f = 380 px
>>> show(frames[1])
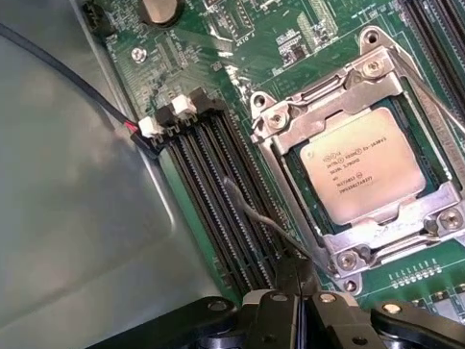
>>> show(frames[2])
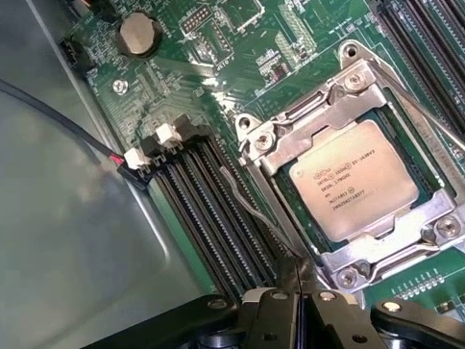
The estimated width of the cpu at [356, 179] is 4.2 cm.
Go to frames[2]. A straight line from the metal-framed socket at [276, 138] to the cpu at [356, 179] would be 3.8 cm long.
